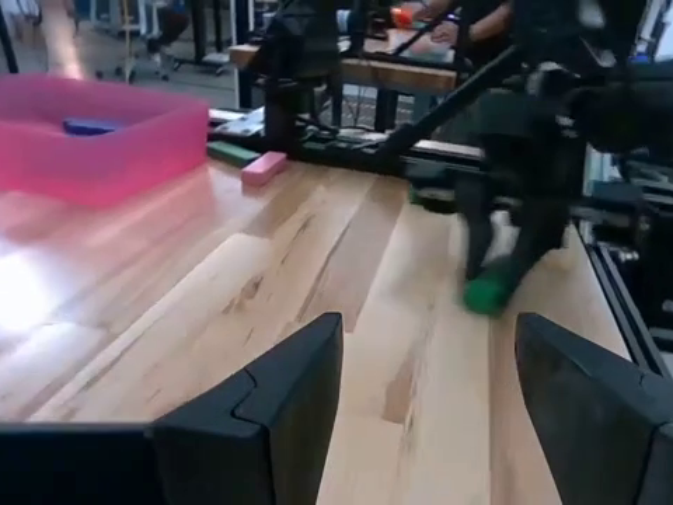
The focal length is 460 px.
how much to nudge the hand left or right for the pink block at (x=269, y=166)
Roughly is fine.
left: 0.15 m
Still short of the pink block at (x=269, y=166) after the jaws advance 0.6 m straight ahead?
no
